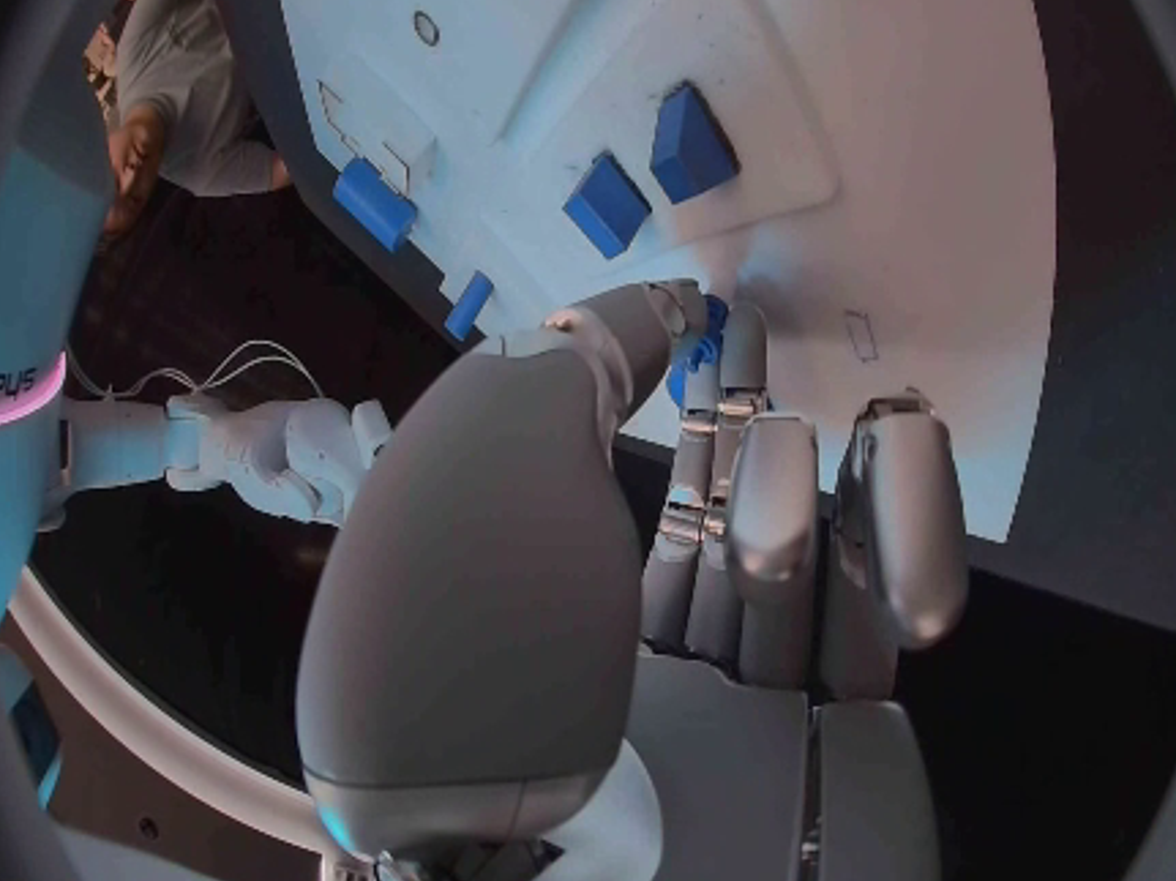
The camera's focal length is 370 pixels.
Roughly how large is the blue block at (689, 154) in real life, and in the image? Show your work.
Actual span ≈ 2.2 cm
Edges: (663, 101), (707, 189)
Apparent span = √((707 − 663)² + (189 − 101)²) = 98 px
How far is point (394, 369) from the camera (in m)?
0.795
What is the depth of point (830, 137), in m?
0.068
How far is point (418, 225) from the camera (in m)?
0.266
